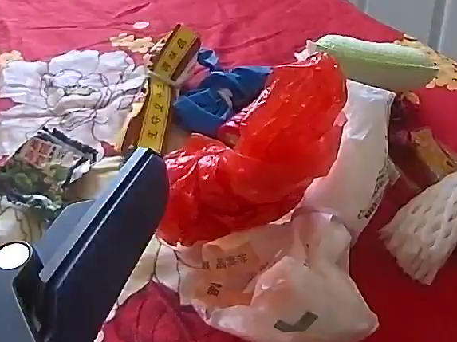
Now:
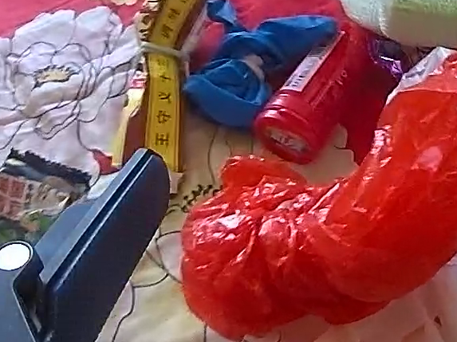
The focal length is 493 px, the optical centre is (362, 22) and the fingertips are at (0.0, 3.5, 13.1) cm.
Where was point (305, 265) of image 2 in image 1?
[220, 179]
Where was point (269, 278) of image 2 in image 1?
[198, 191]
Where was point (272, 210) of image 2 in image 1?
[209, 154]
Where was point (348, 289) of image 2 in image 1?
[242, 192]
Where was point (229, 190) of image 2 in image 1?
[187, 150]
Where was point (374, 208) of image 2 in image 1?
[256, 134]
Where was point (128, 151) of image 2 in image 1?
[128, 142]
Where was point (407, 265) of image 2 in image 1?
[276, 174]
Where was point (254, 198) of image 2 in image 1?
[201, 151]
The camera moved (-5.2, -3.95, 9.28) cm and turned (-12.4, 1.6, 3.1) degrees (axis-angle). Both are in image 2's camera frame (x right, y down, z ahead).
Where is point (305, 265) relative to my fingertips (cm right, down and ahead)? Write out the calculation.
In image 1: (220, 179)
Lens distortion: large, but it mostly cancels out here
Without the rotation = (220, 179) rotated by (12.4, -1.6, -3.1) degrees = (217, 76)
Shift in y = 76 − 265 = -189 px
Pixels from centre = 76 − 22 = 54 px
Depth = (focal length × move down − pixels from centre × move ahead) ÷ shift = (493 × (-3.95) − 54 × 9.28) ÷ (-189) = (-1947.35 − 501.12) ÷ (-189) = -2448.47 ÷ (-189) = 13.0 cm
Right of the camera ≈ -1.7 cm
Down from the camera ≈ 7.1 cm
From the fingertips = (right, down, depth) − fingertips = (-1.7, 7.1, 13.0) − (0.0, 3.5, 13.1) = (-1.7, 3.6, -0.1) cm
Is that point where the fingertips would close? no
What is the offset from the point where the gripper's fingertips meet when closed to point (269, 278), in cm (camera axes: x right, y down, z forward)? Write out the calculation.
In image 1: (198, 191)
Lens distortion: large, but it mostly cancels out here
Without the rotation = (198, 191) rotated by (12.4, -1.6, -3.1) degrees = (197, 88)
Shift in y = 88 − 278 = -190 px
Pixels from centre = 88 − 22 = 66 px
Depth = (focal length × move down − pixels from centre × move ahead) ÷ shift = (493 × (-3.95) − 66 × 9.28) ÷ (-190) = (-1947.35 − 612.48) ÷ (-190) = -2559.83 ÷ (-190) = 13.5 cm
Right of the camera ≈ -2.9 cm
Down from the camera ≈ 7.9 cm
From the fingertips = (right, down, depth) − fingertips = (-2.9, 7.9, 13.5) − (0.0, 3.5, 13.1) = (-2.9, 4.4, 0.4) cm
Is that point where the fingertips would close? no
